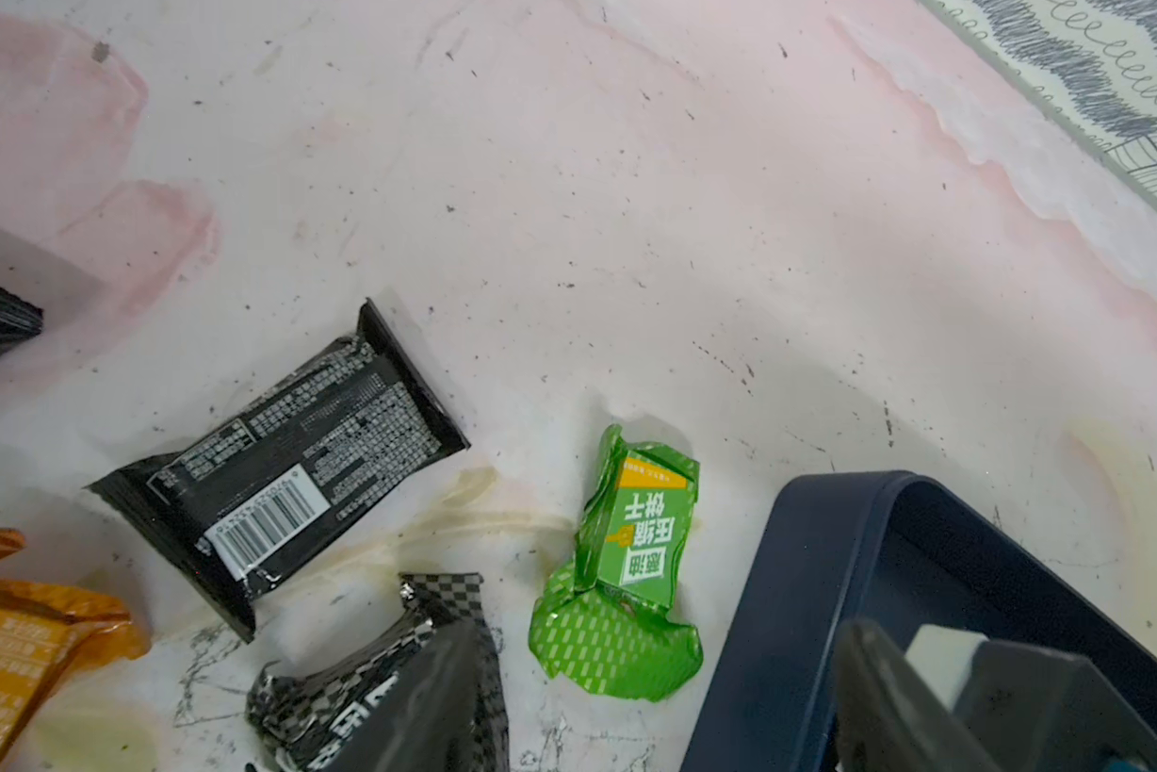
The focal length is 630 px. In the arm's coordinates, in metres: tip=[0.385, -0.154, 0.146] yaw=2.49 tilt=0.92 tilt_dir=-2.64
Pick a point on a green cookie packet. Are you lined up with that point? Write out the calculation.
Green cookie packet: at (609, 637)
Going straight down, the gripper lands at: (469, 600)
Gap right in the image ≈ 0.037 m
Gap up in the image ≈ -0.009 m
Image right, in the arm's axes = (cos(yaw), sin(yaw)) = (cos(2.49), sin(2.49)) = (-0.795, 0.606)
Image up, in the arm's axes = (-sin(yaw), cos(yaw)) = (-0.606, -0.795)
Move = gap right · image right + gap up · image up = 0.037 · (-0.795, 0.606) + (-0.009) · (-0.606, -0.795) = (-0.024, 0.030) m
Target = tip + move = (0.385, -0.154) + (-0.024, 0.030) = (0.361, -0.124) m
Distance to move = √((-0.024)² + 0.030²) = 0.038 m
Lined up (within 0.02 m)? 0.038 ≥ 0.02, so no
